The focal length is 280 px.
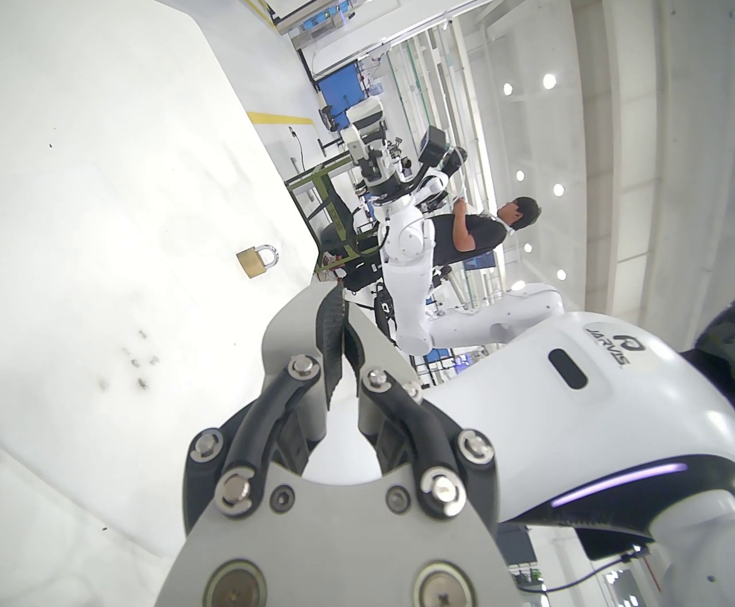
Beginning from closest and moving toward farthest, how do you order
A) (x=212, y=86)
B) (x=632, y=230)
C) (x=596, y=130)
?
(x=212, y=86) < (x=596, y=130) < (x=632, y=230)

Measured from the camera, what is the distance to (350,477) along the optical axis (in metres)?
0.403

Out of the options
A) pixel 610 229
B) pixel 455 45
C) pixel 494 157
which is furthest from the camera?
pixel 494 157

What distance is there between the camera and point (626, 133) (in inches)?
115.11

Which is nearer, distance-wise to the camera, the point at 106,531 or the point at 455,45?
the point at 106,531

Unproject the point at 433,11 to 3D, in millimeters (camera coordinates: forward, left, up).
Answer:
(3869, -1311, 4512)

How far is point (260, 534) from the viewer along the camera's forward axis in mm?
52

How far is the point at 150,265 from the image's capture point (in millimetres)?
279

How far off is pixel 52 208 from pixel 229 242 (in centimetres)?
22.8

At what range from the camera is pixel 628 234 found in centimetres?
364.8

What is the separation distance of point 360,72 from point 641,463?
6.093 metres

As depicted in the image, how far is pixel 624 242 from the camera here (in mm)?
3729

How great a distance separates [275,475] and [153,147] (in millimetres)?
428

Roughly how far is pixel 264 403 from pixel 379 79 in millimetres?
6585

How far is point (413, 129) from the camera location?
204.79 inches

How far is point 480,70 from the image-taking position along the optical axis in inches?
168.42

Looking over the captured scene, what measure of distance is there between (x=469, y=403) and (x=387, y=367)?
374 millimetres

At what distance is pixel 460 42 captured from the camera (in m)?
4.094

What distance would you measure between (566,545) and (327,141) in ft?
23.284

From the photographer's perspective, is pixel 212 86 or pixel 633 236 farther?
pixel 633 236

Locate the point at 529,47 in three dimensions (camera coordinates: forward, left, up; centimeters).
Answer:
(350.9, -254.1, 361.5)

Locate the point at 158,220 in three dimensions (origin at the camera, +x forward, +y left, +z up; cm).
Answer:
(30.9, 21.9, 9.9)

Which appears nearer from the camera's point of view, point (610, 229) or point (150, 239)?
point (150, 239)
